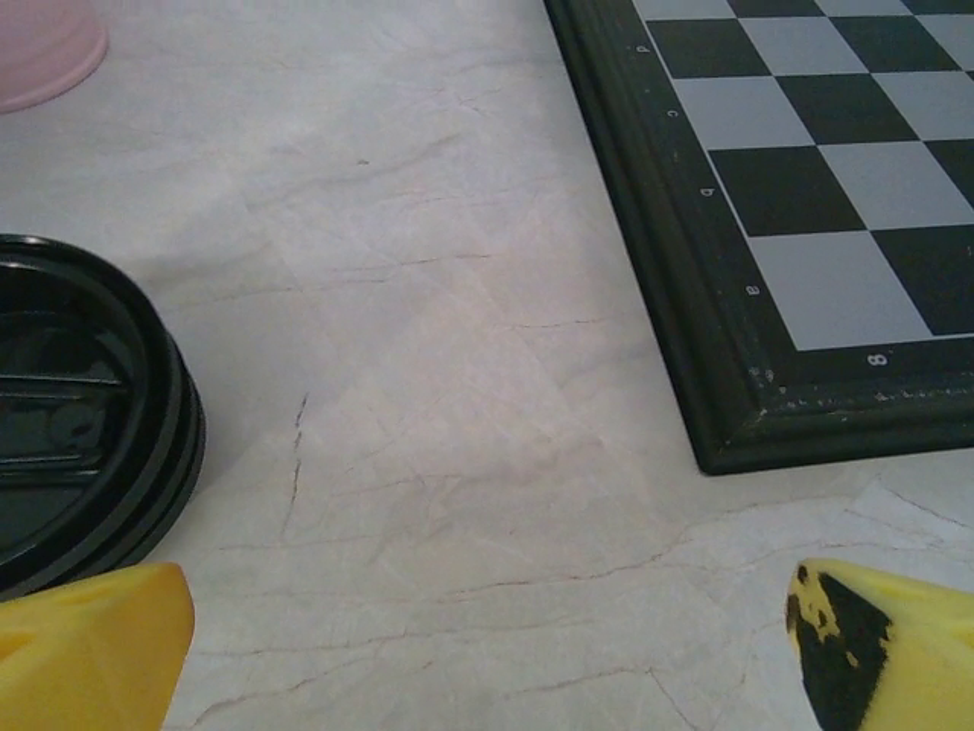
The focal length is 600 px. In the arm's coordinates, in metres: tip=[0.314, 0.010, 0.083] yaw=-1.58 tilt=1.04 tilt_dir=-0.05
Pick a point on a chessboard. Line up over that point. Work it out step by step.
Chessboard: pixel (793, 183)
Spot straight below the gripper: (469, 659)
Error right in the picture ≈ 0.104 m
Error up in the picture ≈ 0.136 m
Picture right, in the arm's axes = (cos(yaw), sin(yaw)) = (cos(-1.58), sin(-1.58)) = (-0.009, -1.000)
Picture up, in the arm's axes = (-sin(yaw), cos(yaw)) = (1.000, -0.009)
Move = error right · picture right + error up · picture up = 0.104 · (-0.009, -1.000) + 0.136 · (1.000, -0.009) = (0.135, -0.105) m
Target = tip + move = (0.314, 0.010) + (0.135, -0.105) = (0.449, -0.095) m
Length of the move = √(0.135² + (-0.105)²) = 0.171 m
Already lined up (within 0.02 m)? 0.171 ≥ 0.02, so no
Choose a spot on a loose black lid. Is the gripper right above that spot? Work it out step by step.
Loose black lid: pixel (76, 427)
Spot straight below the gripper: (469, 659)
Error right in the picture ≈ -0.098 m
Error up in the picture ≈ 0.046 m
Picture right, in the arm's axes = (cos(yaw), sin(yaw)) = (cos(-1.58), sin(-1.58)) = (-0.009, -1.000)
Picture up, in the arm's axes = (-sin(yaw), cos(yaw)) = (1.000, -0.009)
Move = error right · picture right + error up · picture up = -0.098 · (-0.009, -1.000) + 0.046 · (1.000, -0.009) = (0.047, 0.098) m
Target = tip + move = (0.314, 0.010) + (0.047, 0.098) = (0.361, 0.108) m
Length of the move = √(0.047² + 0.098²) = 0.109 m
Lined up (within 0.02 m)? 0.109 ≥ 0.02, so no
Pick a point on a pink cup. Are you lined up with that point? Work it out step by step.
Pink cup: pixel (38, 44)
Spot straight below the gripper: (469, 659)
Error right in the picture ≈ -0.180 m
Error up in the picture ≈ 0.224 m
Picture right, in the arm's axes = (cos(yaw), sin(yaw)) = (cos(-1.58), sin(-1.58)) = (-0.009, -1.000)
Picture up, in the arm's axes = (-sin(yaw), cos(yaw)) = (1.000, -0.009)
Move = error right · picture right + error up · picture up = -0.180 · (-0.009, -1.000) + 0.224 · (1.000, -0.009) = (0.226, 0.178) m
Target = tip + move = (0.314, 0.010) + (0.226, 0.178) = (0.540, 0.188) m
Length of the move = √(0.226² + 0.178²) = 0.288 m
Lined up (within 0.02 m)? 0.288 ≥ 0.02, so no
